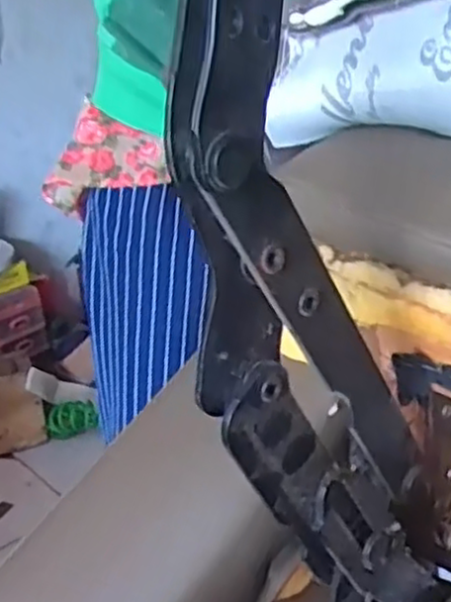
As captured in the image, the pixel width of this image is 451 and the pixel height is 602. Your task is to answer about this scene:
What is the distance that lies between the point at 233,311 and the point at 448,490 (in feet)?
0.692

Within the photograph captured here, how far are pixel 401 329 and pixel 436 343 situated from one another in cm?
1.9

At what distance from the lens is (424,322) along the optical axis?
12.77 inches

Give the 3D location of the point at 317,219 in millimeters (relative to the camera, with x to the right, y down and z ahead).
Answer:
(47, -41, 367)

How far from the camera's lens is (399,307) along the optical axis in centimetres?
33.3

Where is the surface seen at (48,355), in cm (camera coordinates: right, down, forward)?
(-40.1, 12.6, 165.2)

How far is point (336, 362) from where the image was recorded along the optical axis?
0.944 feet

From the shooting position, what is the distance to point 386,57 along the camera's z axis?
0.342m

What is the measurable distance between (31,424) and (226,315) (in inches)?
51.79

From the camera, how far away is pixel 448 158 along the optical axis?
332 mm

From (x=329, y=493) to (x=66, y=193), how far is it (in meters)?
0.390

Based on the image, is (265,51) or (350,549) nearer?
(265,51)

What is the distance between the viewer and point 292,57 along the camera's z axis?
0.405 meters

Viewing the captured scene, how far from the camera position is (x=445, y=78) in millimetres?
317

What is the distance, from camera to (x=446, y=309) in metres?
0.311

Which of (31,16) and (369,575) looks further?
(31,16)

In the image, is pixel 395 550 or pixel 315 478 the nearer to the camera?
pixel 315 478

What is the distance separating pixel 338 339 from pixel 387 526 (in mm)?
100

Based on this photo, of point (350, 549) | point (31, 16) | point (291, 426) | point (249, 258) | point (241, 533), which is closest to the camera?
point (249, 258)

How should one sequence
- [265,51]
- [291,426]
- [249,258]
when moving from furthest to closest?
1. [291,426]
2. [249,258]
3. [265,51]

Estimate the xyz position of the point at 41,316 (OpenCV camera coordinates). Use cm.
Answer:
(-42.9, 3.7, 169.5)

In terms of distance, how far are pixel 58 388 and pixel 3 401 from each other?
0.136 m

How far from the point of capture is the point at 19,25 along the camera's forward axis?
168.8cm
